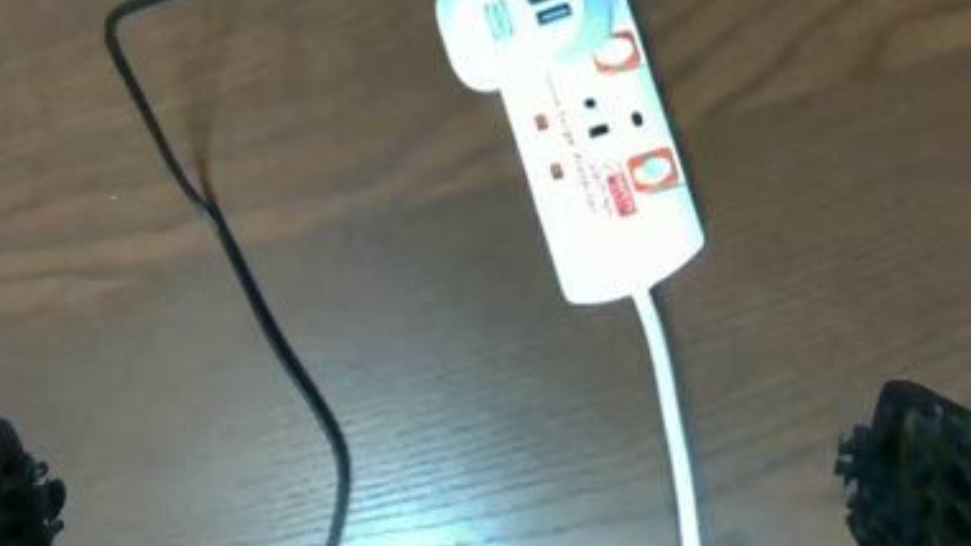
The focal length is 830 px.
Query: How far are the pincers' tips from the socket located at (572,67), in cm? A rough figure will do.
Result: 29 cm in a straight line.
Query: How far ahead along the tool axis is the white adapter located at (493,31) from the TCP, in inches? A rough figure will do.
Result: About 10 in.
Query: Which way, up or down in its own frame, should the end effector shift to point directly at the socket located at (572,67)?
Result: Shift down.
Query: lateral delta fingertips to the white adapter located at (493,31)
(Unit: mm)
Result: It comes to 27 mm right.
